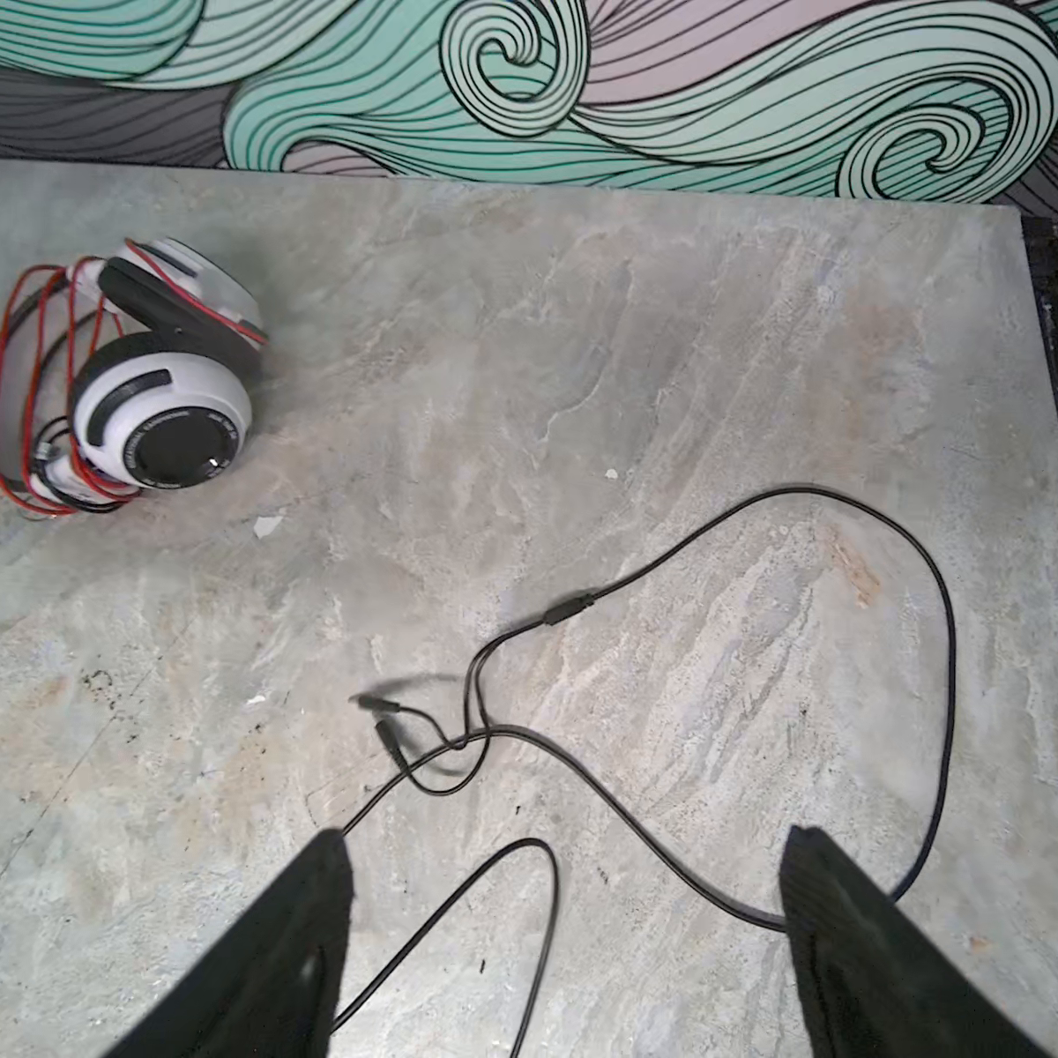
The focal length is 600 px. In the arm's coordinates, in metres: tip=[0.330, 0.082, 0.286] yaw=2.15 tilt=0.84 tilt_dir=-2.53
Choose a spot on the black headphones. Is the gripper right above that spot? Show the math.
Black headphones: at (138, 420)
Where the gripper would land: (574, 790)
Gap right in the picture ~ -0.259 m
Gap up in the picture ~ 0.194 m
Picture right, in the arm's axes = (cos(yaw), sin(yaw)) = (cos(2.15), sin(2.15)) = (-0.547, 0.837)
Picture up, in the arm's axes = (-sin(yaw), cos(yaw)) = (-0.837, -0.547)
Move = gap right * picture right + gap up * picture up = -0.259 * (-0.547, 0.837) + 0.194 * (-0.837, -0.547) = (-0.021, -0.323) m
Target = tip + move = (0.330, 0.082) + (-0.021, -0.323) = (0.309, -0.241) m
Length of the move = sqrt((-0.021)**2 + (-0.323)**2) = 0.324 m
Lined up (within 0.02 m)? 0.324 >= 0.02, so no
